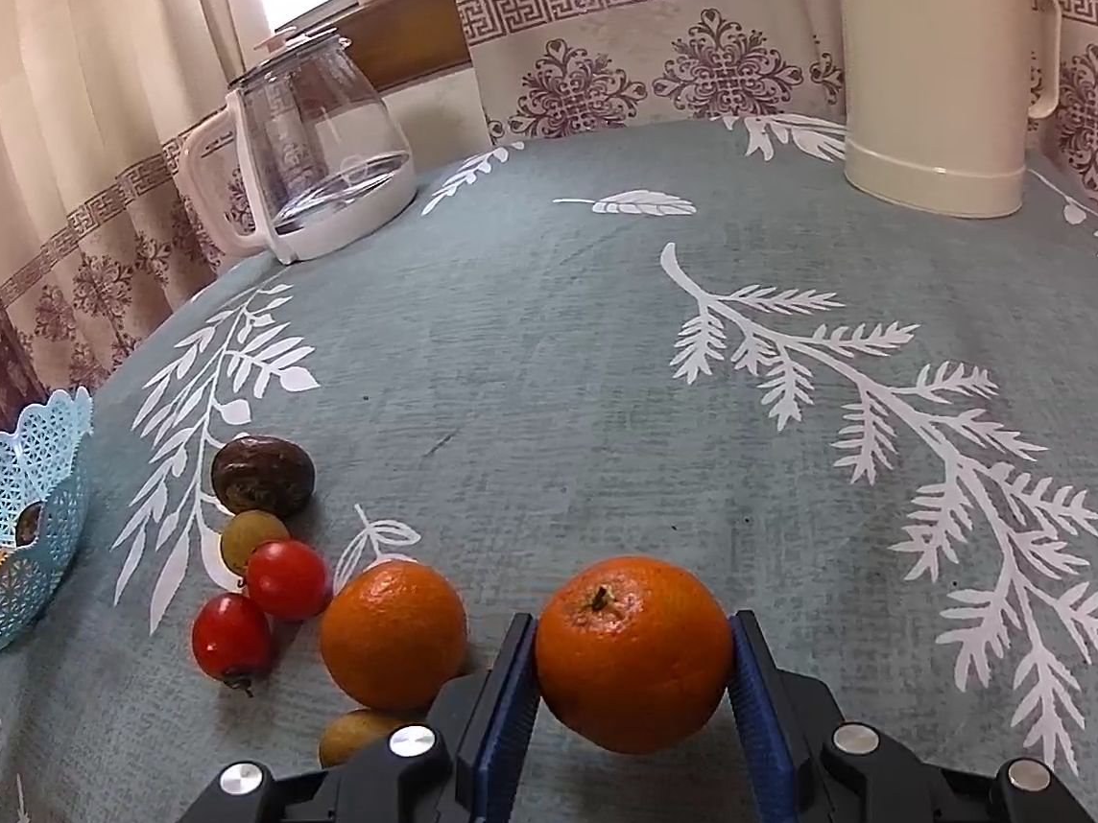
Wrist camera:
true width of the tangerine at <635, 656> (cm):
3.8
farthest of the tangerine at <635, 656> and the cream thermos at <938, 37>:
cream thermos
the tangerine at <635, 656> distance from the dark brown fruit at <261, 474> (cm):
16.1
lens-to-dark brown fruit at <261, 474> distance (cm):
18.2
